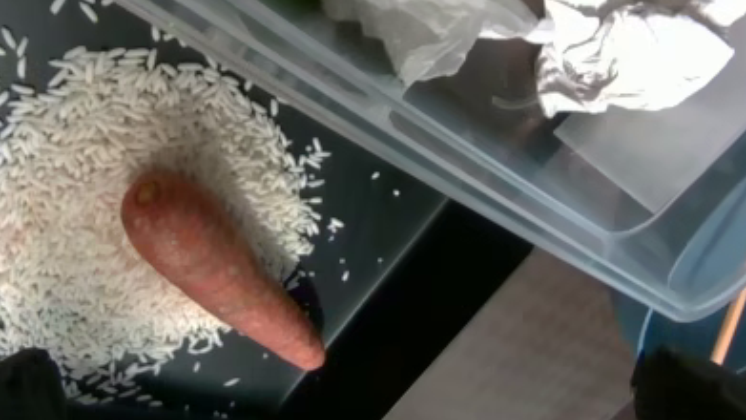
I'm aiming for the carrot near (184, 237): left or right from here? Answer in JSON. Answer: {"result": "left"}
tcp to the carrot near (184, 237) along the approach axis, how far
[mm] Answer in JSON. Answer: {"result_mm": 82}
